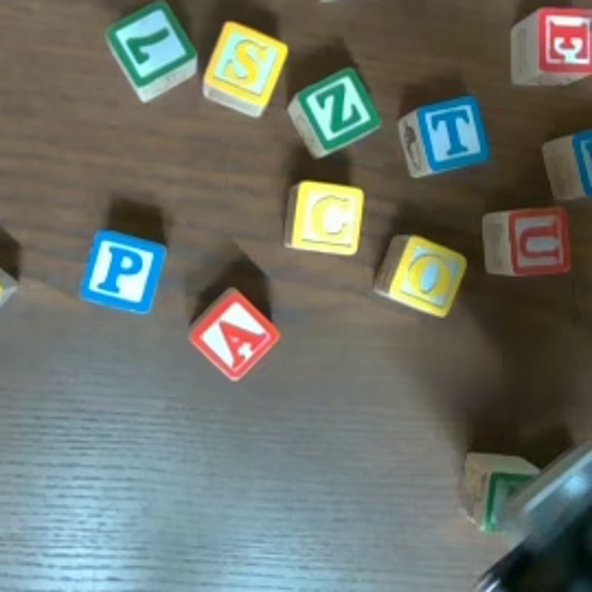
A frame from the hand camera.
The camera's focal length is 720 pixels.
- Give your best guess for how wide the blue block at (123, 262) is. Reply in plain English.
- The physical width of the blue block at (123, 262) comes out to 3.1cm.
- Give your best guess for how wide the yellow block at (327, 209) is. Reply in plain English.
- The physical width of the yellow block at (327, 209) comes out to 3.3cm.
